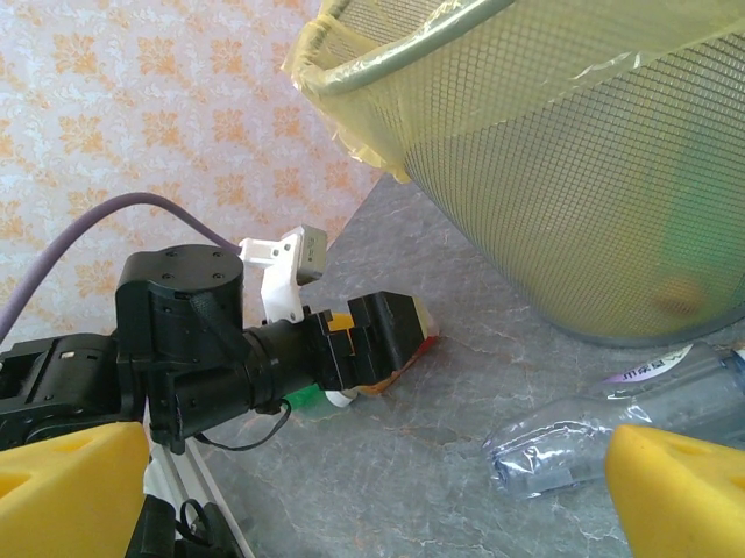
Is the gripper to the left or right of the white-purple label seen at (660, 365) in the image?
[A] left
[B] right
A
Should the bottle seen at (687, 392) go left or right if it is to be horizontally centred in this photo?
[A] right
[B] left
B
